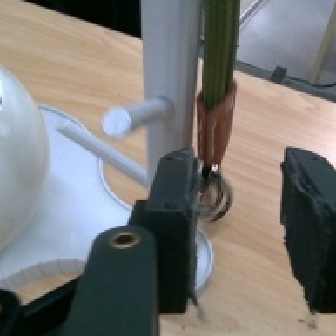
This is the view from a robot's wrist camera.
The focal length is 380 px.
* **measured depth of the short white peg located at x=133, y=115:** 9.6 centimeters
* **larger camera distance point x=7, y=199 or point x=70, y=63:** Point x=70, y=63
* **point x=7, y=199 to the short white peg located at x=133, y=115 dist:** 12.2 centimeters
